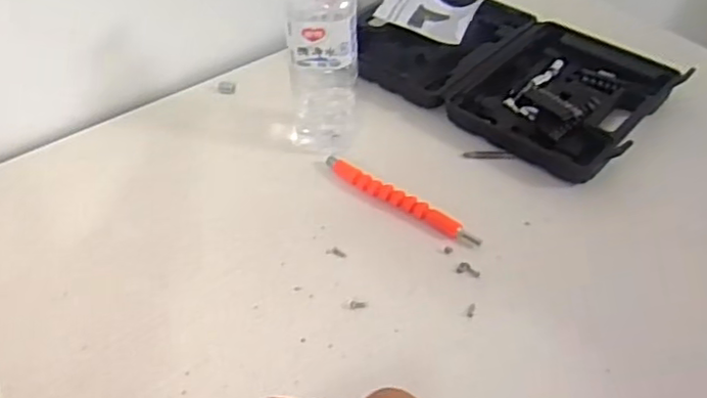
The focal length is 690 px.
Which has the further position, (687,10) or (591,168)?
(687,10)

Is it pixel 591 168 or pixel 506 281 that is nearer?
pixel 506 281

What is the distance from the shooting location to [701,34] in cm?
136.0

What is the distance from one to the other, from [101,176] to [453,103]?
14.07 inches

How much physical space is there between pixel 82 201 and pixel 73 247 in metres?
0.061

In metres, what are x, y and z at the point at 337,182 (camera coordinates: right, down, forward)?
(-0.015, -0.015, 0.644)

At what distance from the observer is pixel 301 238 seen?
1.969 ft

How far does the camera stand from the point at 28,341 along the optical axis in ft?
1.728

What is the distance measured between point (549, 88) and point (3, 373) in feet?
1.890

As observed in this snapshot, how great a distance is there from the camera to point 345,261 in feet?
1.930

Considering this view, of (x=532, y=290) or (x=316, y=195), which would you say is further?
(x=316, y=195)

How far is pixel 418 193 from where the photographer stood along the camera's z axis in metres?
0.652

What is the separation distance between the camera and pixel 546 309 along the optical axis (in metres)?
0.551

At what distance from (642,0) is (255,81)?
974mm

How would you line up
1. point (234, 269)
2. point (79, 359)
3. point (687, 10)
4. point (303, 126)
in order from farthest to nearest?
point (687, 10) → point (303, 126) → point (234, 269) → point (79, 359)

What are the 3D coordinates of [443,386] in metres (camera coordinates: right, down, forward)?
(0.067, 0.138, 0.512)

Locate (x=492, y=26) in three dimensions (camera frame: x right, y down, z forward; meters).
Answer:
(0.160, -0.199, 0.795)

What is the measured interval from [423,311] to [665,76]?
1.184 feet

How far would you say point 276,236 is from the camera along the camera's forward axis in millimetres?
598

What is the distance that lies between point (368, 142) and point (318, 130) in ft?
0.173

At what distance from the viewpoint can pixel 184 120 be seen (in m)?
0.717

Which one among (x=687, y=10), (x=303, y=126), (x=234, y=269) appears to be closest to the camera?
(x=234, y=269)

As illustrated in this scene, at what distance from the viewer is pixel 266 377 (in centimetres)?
50.8
